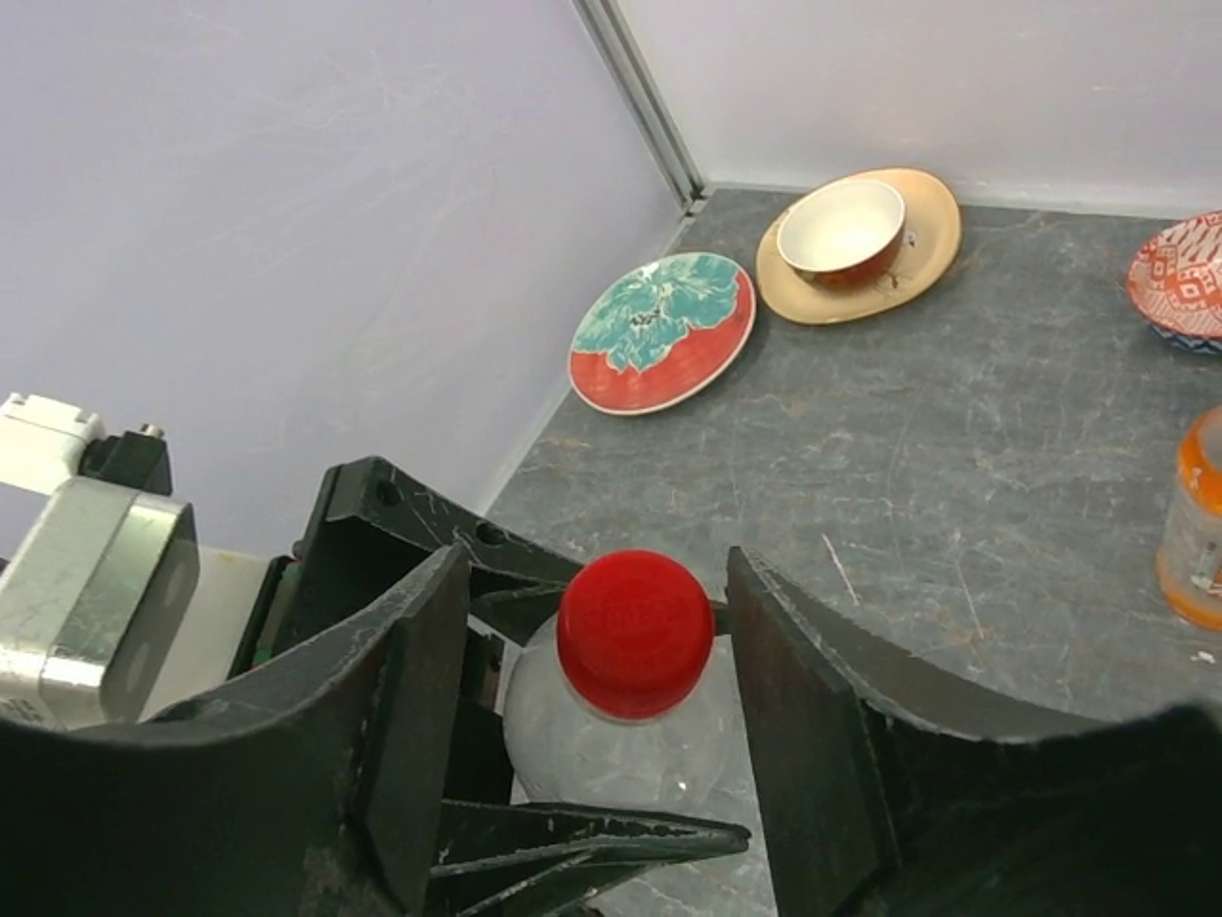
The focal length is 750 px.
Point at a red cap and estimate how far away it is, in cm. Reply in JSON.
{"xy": [634, 635], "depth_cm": 14.5}
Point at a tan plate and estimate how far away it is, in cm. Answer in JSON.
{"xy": [936, 224], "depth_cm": 69.7}
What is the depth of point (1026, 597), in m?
0.513
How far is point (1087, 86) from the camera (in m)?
0.592
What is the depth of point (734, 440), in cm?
70.3
